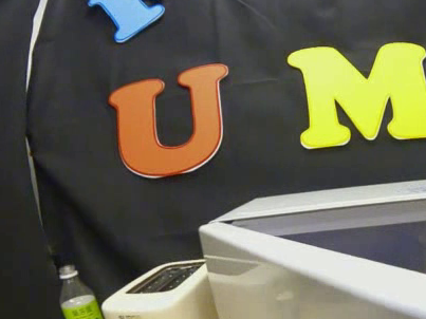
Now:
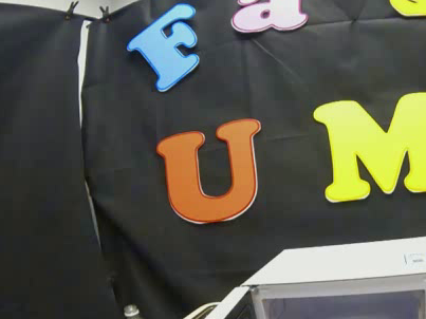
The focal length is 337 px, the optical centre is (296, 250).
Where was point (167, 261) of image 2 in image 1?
[114, 222]
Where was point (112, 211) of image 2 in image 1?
[54, 169]
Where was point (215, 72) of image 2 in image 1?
[180, 21]
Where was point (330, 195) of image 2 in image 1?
[305, 141]
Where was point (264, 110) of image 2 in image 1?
[233, 56]
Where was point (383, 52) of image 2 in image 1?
[363, 4]
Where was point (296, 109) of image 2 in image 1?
[269, 54]
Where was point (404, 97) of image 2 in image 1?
[385, 46]
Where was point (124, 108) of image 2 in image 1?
[77, 62]
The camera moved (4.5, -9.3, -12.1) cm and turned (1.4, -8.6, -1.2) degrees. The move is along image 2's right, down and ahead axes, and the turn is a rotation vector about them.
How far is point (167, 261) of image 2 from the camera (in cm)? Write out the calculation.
Same point in image 1: (114, 222)
Lens distortion: too large to triangulate
Estimated depth ≈ 89.6 cm
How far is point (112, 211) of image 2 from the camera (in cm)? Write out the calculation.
Same point in image 1: (54, 169)
Lens distortion: too large to triangulate
Estimated depth ≈ 89.0 cm
